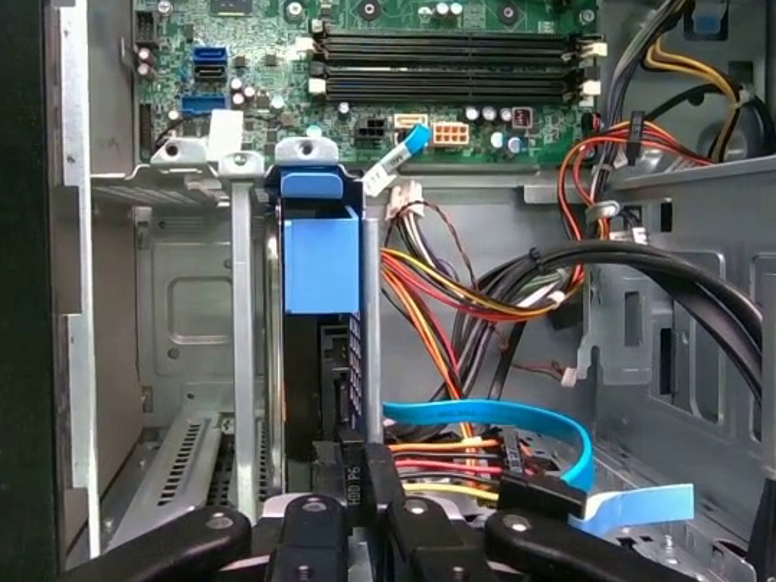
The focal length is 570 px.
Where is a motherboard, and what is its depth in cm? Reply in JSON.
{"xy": [346, 18], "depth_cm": 29.7}
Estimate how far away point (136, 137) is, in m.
0.290
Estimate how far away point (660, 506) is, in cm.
12.1
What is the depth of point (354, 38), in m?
0.291
